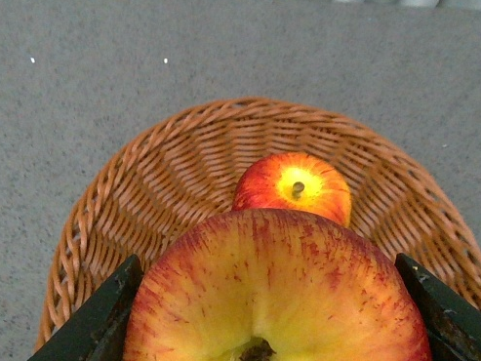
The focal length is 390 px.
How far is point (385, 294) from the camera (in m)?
0.07
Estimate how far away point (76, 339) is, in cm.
6.8
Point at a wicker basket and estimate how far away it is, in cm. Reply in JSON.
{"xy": [174, 178], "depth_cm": 27.1}
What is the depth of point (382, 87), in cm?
38.3
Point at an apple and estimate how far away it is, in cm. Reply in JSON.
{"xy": [289, 180], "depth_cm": 22.6}
